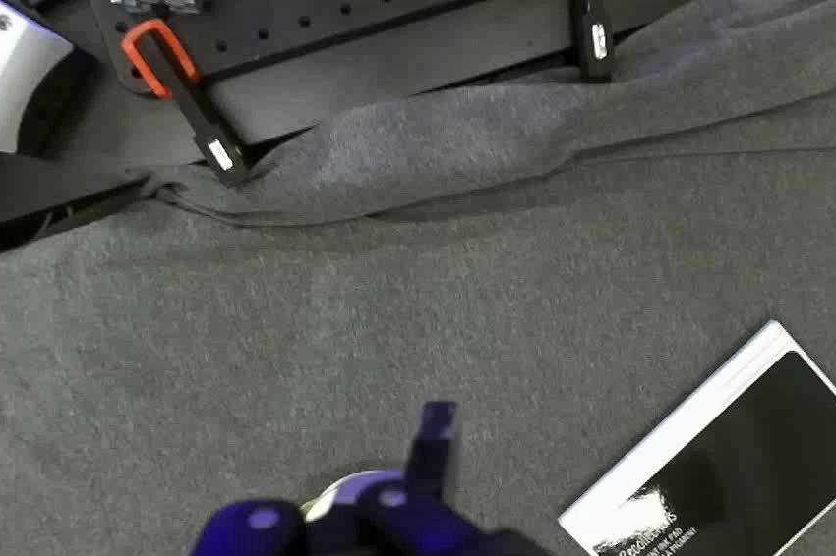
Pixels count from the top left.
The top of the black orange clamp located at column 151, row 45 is 2.9 cm above the tabletop.
